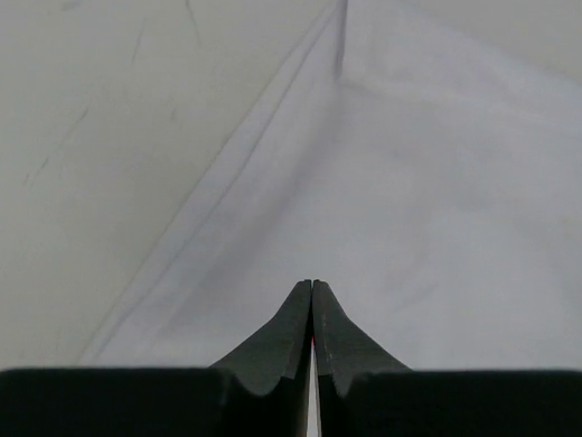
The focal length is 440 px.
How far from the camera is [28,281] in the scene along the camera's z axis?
26.4cm

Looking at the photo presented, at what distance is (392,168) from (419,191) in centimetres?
2.2

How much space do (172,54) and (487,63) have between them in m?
0.208

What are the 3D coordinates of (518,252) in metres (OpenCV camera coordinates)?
(0.146, 0.022, 0.272)

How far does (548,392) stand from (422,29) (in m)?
0.308

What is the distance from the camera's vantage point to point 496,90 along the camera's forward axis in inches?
11.43

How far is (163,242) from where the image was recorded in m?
0.269

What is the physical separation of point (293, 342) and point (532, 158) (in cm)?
25.8

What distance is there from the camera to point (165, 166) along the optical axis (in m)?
0.277

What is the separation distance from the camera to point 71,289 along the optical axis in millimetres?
264

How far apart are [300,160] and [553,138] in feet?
0.561

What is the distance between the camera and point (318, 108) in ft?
0.935

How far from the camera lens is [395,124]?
0.284 m

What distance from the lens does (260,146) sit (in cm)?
28.0

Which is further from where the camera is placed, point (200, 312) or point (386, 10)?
point (386, 10)

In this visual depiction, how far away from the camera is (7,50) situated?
29.0cm

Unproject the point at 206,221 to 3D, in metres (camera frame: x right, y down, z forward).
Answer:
(-0.051, 0.002, 0.272)

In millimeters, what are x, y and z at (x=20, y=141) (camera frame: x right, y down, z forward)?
(-165, -47, 279)

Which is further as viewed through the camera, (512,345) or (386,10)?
(386,10)

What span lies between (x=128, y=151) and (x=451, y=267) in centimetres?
21.3
